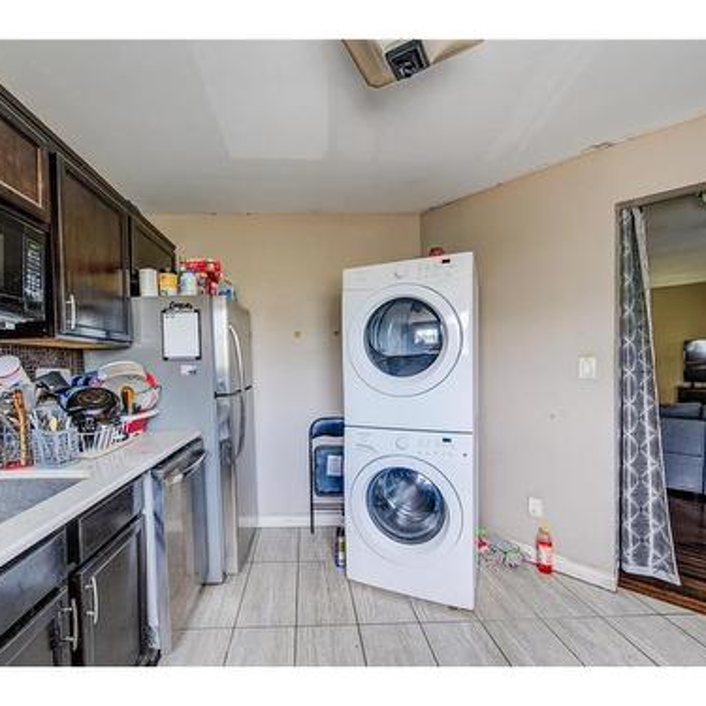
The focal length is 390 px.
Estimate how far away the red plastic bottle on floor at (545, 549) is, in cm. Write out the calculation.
Endpoints: (544, 525), (543, 574)
Physical span ≈ 27.2 cm
Span in the image = √((544 - 543)² + (574 - 525)²) = 49 px
Distance = focal length × physical span / span in the image = 390 × 27.2 / 49 = 216.5 cm
